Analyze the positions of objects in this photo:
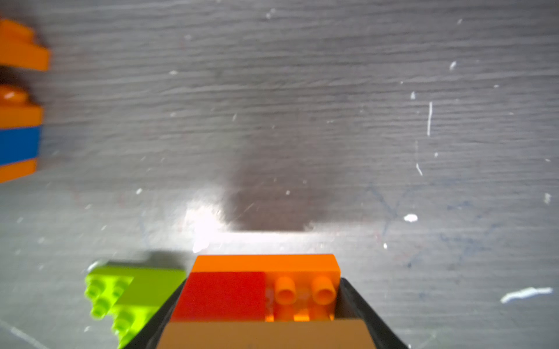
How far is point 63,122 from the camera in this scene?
0.350ft

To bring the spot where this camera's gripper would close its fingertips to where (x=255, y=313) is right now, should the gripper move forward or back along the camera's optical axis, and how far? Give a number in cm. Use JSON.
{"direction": "back", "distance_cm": 2.9}

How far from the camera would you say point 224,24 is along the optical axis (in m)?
0.092

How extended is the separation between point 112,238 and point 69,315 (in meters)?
0.084

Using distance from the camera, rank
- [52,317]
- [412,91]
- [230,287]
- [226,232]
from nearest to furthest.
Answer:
[230,287]
[412,91]
[226,232]
[52,317]

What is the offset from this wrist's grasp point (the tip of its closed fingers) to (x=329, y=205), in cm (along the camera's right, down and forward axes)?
(3.4, -3.4, 2.3)

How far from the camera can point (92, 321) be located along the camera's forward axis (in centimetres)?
15.3

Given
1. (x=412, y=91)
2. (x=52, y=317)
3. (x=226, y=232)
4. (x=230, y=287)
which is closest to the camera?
(x=230, y=287)

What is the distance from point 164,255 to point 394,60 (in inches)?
6.73

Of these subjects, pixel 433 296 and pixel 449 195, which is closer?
pixel 449 195

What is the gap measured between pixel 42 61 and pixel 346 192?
0.167 m

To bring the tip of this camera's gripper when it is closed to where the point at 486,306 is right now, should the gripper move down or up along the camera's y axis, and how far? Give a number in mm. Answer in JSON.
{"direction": "down", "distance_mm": 36}

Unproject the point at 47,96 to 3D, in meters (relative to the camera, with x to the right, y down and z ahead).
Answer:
(-0.118, -0.039, 0.103)

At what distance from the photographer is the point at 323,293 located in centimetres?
8.2

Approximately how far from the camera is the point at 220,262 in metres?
0.085

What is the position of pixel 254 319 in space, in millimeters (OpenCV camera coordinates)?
(-6, 44, 65)

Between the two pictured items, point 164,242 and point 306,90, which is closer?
point 306,90

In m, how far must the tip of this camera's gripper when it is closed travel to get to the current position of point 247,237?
0.038

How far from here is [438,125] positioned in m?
0.103

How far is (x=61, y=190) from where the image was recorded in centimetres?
11.9

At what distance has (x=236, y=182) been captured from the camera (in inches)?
4.54

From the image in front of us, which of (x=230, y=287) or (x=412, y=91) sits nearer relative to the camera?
(x=230, y=287)

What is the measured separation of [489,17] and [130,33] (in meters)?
0.166

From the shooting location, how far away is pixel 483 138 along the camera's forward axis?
0.104m

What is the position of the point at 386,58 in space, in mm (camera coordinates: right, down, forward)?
(56, -53, 94)

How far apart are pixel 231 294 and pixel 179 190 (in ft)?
0.226

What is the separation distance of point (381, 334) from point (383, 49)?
112 mm
